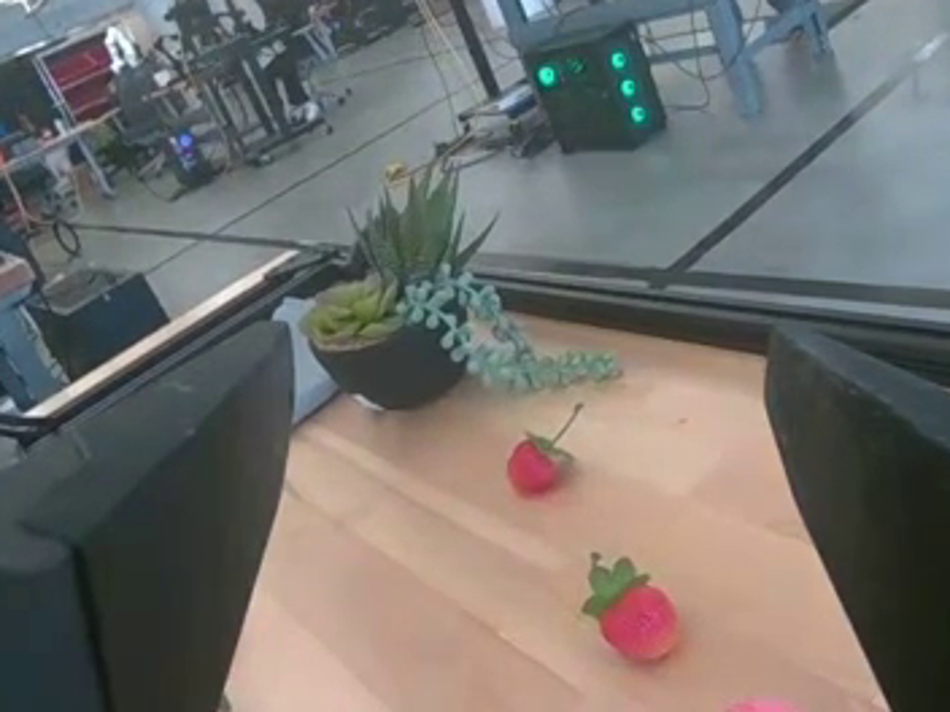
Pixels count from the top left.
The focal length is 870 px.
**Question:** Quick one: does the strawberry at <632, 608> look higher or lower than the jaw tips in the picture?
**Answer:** The strawberry at <632, 608> is lower in the picture.

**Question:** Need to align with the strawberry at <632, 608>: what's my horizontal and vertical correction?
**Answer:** Correction is 5.1 cm right and 18.2 cm down.

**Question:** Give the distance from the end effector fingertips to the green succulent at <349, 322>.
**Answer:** That's about 43.1 cm.

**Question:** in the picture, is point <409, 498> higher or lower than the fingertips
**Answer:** In the picture, point <409, 498> appears lower than the fingertips.

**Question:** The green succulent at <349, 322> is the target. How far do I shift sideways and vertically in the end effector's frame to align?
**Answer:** The gripper should go 8.1 cm left and 18.1 cm down.

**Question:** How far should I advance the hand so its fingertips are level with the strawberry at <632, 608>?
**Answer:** Roughly 15.1 cm ahead of the tips.

